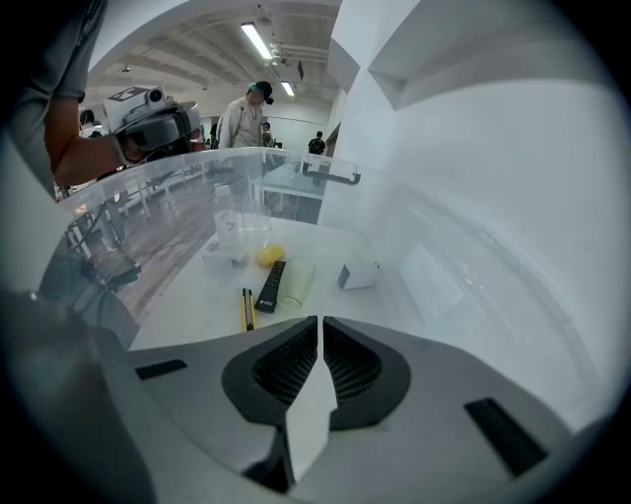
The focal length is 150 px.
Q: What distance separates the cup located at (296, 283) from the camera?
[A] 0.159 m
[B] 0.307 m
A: B
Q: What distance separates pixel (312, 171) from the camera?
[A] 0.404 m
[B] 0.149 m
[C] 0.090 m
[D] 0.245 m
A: A
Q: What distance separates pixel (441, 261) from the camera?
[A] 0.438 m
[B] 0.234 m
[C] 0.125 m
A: B
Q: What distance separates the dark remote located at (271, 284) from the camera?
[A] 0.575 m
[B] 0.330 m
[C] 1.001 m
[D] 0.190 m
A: B
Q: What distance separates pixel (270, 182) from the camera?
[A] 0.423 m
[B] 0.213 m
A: A
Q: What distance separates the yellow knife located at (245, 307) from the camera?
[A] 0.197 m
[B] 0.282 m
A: B
